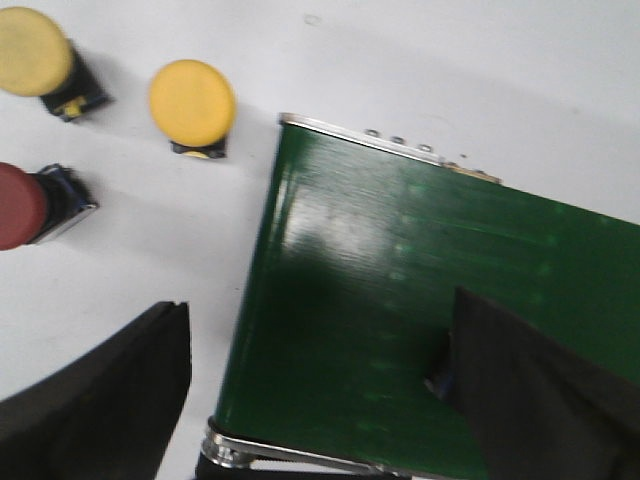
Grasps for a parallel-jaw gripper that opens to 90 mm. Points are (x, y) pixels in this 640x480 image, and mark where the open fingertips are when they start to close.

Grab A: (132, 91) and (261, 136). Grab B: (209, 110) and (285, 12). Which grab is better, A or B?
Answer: A

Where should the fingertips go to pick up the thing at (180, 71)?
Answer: [[144, 141], [249, 86]]

